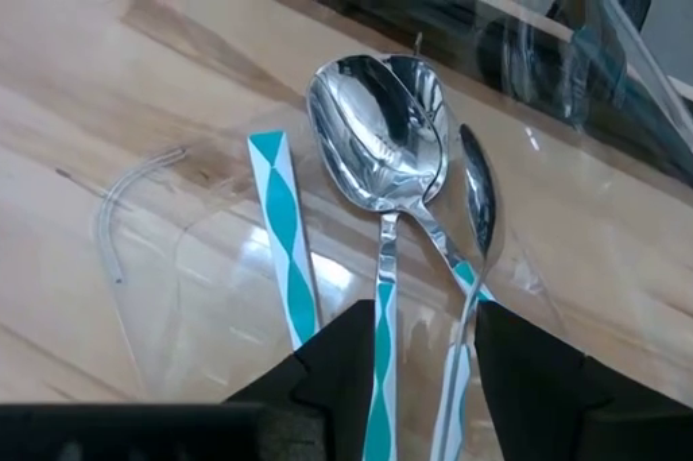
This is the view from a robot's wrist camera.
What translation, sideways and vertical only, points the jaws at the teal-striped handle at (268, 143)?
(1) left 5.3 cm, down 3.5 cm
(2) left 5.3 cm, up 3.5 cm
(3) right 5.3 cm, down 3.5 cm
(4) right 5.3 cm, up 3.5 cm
(2) left 5.3 cm, up 3.5 cm
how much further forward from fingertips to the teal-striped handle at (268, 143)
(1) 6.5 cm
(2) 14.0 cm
(1) 6.5 cm
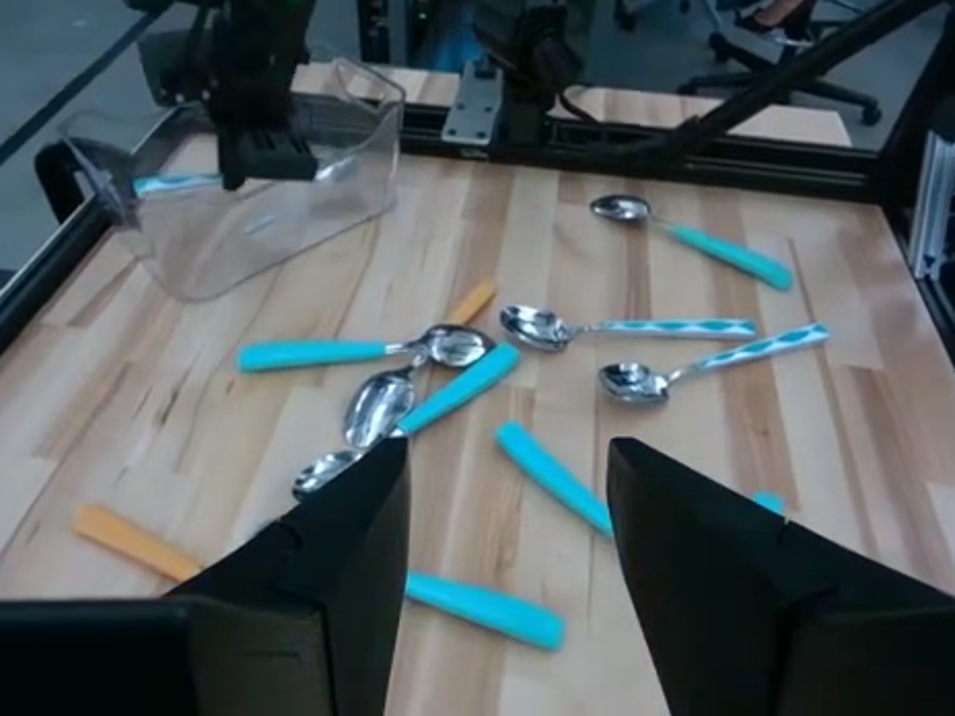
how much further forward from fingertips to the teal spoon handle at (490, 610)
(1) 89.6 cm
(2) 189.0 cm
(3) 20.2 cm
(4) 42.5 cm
(3) 20.2 cm
